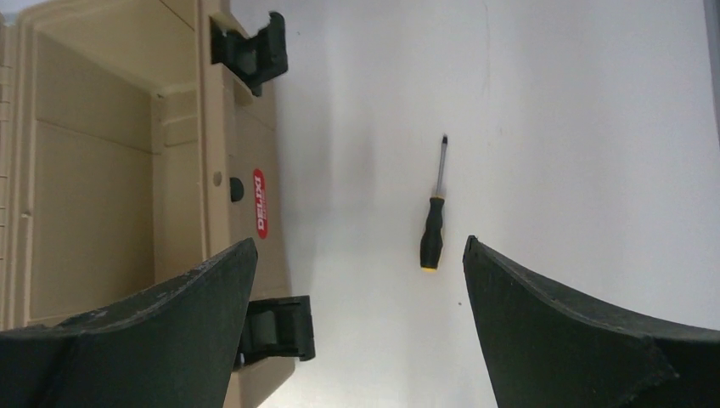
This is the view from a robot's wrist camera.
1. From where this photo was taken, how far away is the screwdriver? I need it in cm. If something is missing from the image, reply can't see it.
40.6 cm
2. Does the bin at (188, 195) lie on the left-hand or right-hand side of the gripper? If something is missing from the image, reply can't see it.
left
